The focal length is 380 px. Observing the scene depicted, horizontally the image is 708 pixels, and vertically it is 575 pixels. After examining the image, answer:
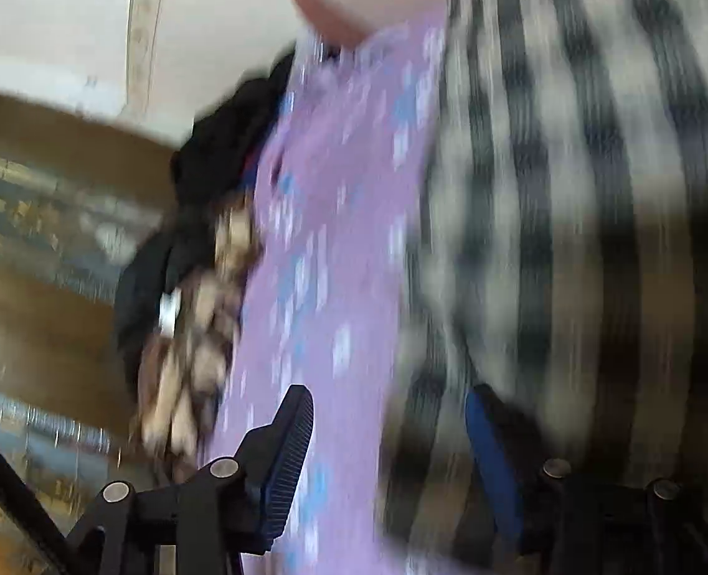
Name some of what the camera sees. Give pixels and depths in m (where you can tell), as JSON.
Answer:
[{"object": "wooden cabinet", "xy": [9, 271]}, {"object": "checked garment", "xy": [675, 239], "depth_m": 0.059}]

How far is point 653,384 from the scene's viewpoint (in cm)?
6.2

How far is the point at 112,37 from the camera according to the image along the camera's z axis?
0.80 m

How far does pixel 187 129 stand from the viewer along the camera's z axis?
121.1 cm

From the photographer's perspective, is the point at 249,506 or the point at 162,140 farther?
the point at 162,140

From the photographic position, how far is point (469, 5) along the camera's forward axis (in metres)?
0.13

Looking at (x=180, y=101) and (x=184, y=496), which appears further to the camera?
(x=180, y=101)

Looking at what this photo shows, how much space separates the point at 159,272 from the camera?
0.59 meters

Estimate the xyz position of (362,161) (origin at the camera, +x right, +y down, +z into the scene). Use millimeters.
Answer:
(7, -123, 361)

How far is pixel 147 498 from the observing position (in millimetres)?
67

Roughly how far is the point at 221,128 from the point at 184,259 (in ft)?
1.12

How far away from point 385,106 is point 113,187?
3.740ft

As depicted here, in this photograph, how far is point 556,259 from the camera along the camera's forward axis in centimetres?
8.8

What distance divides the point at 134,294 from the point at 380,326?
0.51 meters

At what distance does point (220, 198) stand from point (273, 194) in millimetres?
196

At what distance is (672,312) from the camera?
0.06m

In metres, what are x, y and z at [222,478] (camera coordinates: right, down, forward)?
(-0.029, 0.040, 0.071)
